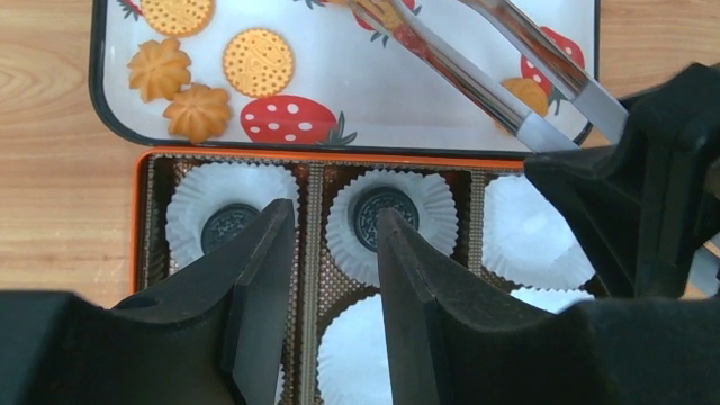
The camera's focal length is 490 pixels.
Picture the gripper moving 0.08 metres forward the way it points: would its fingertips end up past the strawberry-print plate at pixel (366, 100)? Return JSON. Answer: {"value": false}
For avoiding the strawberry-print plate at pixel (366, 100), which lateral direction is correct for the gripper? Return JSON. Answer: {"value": "left"}
